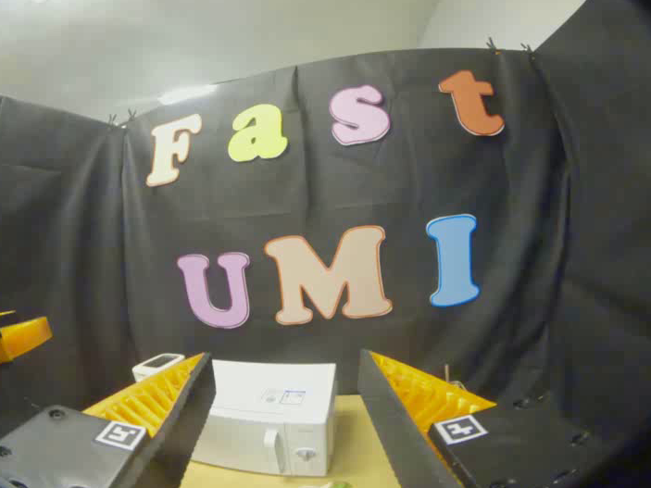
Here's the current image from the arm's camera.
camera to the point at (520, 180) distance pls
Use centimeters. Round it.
about 78 centimeters

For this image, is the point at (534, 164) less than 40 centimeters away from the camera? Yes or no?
no

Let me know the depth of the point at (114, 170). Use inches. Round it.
about 39 inches

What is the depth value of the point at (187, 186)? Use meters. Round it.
about 0.98 meters

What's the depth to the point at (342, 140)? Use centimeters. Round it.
about 88 centimeters

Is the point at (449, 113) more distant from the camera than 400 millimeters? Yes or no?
yes

